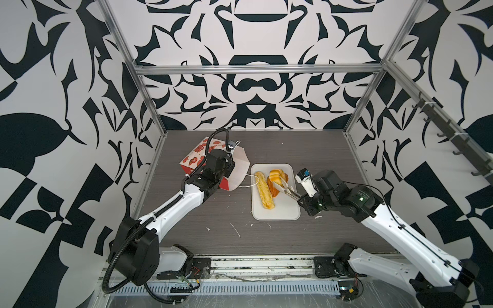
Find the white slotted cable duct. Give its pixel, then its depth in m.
(158, 288), 0.713 m
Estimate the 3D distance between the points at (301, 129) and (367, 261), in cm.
83.1
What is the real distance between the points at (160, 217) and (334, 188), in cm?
45.0
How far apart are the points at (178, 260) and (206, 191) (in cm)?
24.0
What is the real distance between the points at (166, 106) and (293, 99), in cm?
73.6
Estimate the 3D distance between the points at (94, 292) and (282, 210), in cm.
77.6
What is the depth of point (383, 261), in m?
0.562
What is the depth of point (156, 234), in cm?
42.4
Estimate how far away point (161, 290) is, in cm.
70.9
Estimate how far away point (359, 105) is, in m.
1.111
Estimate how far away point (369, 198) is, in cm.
48.4
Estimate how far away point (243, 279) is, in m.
0.730
